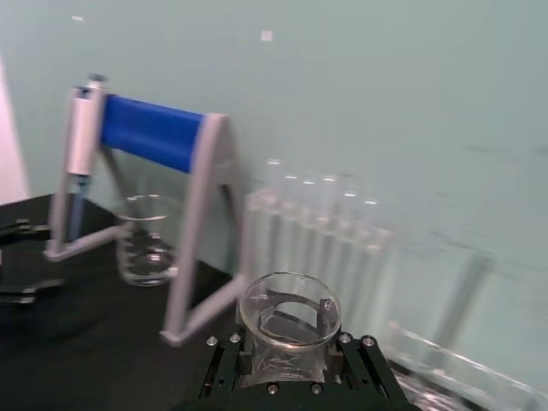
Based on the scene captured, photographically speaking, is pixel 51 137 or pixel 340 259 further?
pixel 51 137

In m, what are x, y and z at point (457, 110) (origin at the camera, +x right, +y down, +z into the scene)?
(0.170, -0.087, 0.307)

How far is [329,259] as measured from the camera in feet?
1.418

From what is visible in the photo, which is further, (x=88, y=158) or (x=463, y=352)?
(x=88, y=158)

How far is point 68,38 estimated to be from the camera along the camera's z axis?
645 millimetres

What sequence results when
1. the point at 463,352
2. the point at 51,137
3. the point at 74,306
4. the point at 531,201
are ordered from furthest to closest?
the point at 51,137, the point at 74,306, the point at 463,352, the point at 531,201

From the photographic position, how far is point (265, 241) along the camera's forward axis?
417 mm

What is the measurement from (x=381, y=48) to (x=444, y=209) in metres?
0.172

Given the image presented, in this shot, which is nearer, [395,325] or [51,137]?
[395,325]

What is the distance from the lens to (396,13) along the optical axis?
1.025ft

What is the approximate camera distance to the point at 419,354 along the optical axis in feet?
1.281

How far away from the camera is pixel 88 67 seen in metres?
0.632

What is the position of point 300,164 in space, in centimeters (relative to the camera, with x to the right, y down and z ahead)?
(3.5, -5.1, 42.2)

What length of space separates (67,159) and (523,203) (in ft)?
1.881

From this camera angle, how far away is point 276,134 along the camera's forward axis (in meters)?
0.430

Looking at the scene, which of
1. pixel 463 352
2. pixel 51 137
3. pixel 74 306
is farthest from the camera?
pixel 51 137

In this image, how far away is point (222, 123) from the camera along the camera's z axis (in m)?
0.365

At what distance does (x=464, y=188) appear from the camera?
32.2 centimetres

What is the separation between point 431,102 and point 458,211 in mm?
110

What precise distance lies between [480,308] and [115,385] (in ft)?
1.284

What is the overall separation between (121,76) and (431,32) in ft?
1.631

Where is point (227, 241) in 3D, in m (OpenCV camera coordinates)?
(-0.071, 0.058, 0.540)

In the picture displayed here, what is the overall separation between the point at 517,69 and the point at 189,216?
33.6cm
